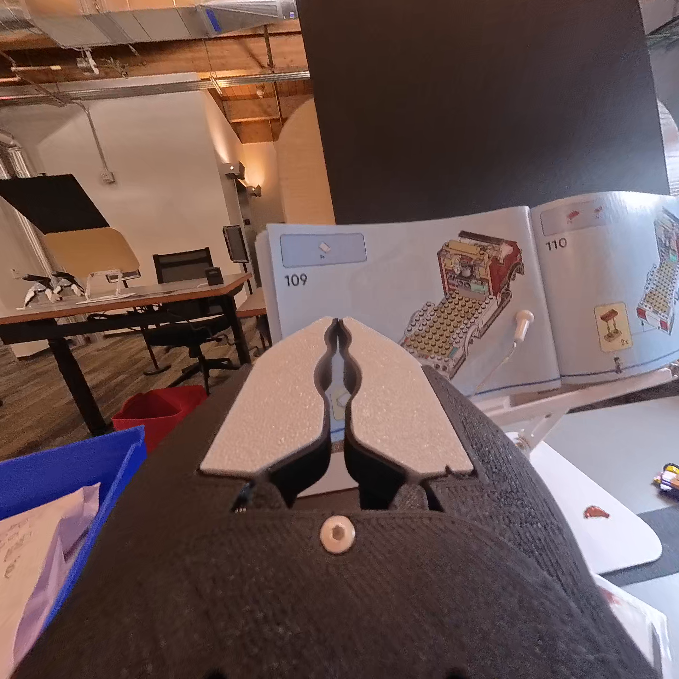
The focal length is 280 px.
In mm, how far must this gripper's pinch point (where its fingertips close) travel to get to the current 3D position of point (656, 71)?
6625

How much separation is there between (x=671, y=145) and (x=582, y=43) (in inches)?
4.43

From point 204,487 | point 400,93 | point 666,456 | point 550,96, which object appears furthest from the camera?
point 666,456

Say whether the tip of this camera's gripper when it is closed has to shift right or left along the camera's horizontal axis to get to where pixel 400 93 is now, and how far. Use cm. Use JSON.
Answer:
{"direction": "right", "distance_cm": 4.1}

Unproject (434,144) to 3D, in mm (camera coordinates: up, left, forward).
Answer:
(131, -64, 191)

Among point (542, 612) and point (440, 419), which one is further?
point (440, 419)

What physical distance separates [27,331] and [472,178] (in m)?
1.98

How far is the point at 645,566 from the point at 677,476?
0.381 ft

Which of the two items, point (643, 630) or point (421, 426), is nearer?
point (421, 426)

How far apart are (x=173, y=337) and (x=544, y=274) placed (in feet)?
7.30

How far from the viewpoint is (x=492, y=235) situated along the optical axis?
0.19 metres

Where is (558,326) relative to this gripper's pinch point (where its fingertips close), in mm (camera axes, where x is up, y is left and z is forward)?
(0, -153, 54)

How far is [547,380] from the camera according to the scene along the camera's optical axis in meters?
0.20

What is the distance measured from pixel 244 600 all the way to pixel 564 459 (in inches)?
16.54

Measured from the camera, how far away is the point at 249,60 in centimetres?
348.7

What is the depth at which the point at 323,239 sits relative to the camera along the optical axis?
16.4cm

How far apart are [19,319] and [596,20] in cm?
194.5

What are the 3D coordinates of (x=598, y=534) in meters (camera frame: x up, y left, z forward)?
(-0.175, -0.233, 0.257)

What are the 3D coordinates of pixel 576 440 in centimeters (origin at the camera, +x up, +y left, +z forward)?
(-13.1, -30.7, 36.8)

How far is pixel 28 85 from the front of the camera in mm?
2902

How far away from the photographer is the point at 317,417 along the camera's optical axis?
7.7 cm

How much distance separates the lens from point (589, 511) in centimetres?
27.4

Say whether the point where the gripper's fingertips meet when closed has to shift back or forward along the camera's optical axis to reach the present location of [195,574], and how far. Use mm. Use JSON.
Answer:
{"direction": "back", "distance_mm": 99}

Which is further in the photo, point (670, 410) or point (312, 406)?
point (670, 410)

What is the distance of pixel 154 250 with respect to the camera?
12.891 ft

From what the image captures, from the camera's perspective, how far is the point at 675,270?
0.23m

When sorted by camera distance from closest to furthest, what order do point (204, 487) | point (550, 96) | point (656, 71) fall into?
point (204, 487) < point (550, 96) < point (656, 71)
